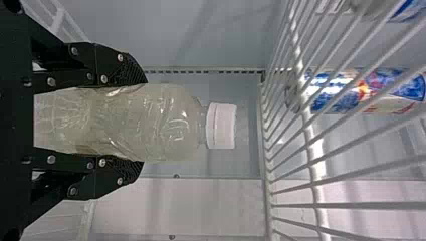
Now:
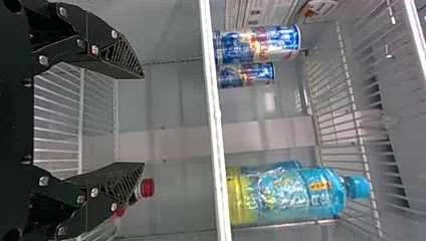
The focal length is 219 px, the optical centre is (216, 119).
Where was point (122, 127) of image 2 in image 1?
hidden
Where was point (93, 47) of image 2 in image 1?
moved
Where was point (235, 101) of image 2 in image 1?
[298, 145]
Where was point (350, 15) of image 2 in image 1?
out of view
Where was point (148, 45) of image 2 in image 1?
[175, 35]
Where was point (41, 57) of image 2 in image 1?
on the gripper
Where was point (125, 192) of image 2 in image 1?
on the gripper
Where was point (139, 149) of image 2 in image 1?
[129, 209]
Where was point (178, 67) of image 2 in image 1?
[211, 84]
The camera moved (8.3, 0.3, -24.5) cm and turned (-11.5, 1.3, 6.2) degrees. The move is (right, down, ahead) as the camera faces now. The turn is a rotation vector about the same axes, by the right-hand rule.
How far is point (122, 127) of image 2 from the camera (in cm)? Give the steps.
In image 1: hidden, so can't triangulate
Depth by eye ≈ 64.0 cm
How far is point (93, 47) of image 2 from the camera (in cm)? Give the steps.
In image 1: it moved, so can't triangulate
Depth by eye ≈ 12.7 cm
